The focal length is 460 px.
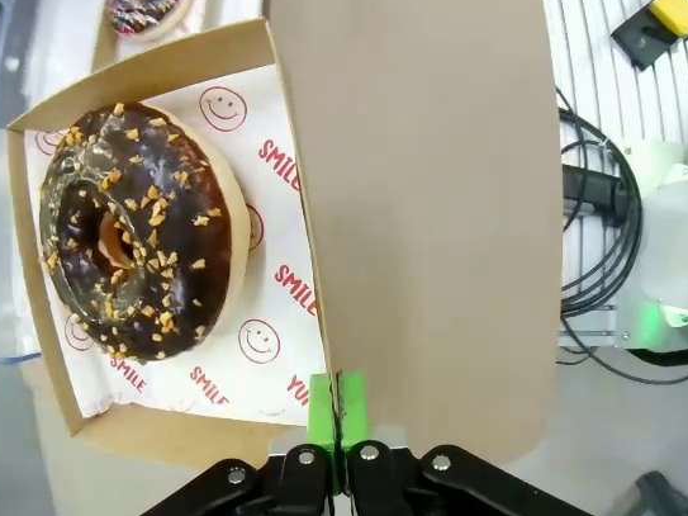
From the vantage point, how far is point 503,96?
0.349m

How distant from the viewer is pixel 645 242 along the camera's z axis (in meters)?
0.422

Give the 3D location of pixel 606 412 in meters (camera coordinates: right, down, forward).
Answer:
(0.774, 0.449, 1.144)

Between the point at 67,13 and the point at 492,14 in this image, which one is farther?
the point at 67,13

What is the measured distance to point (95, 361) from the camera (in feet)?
0.712

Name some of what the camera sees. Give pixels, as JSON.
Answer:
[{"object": "cardboard tray", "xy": [156, 429]}, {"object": "chocolate donut", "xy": [176, 270]}]

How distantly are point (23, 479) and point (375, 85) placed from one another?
92.11 inches

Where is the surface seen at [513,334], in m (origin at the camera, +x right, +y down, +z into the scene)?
(0.139, 0.061, 0.354)

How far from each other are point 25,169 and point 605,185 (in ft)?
1.654

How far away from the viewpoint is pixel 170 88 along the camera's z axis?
174 millimetres

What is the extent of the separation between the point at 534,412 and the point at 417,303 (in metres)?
0.139

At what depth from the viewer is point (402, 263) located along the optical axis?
36.9 cm

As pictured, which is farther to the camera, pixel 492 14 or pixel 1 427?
pixel 1 427

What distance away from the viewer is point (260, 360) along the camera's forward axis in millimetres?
190

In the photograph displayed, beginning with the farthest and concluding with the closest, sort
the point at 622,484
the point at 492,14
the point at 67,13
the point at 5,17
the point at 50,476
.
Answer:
the point at 50,476, the point at 622,484, the point at 67,13, the point at 492,14, the point at 5,17

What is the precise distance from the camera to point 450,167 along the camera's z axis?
360mm

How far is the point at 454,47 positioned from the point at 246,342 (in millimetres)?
303

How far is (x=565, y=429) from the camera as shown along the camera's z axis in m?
1.171
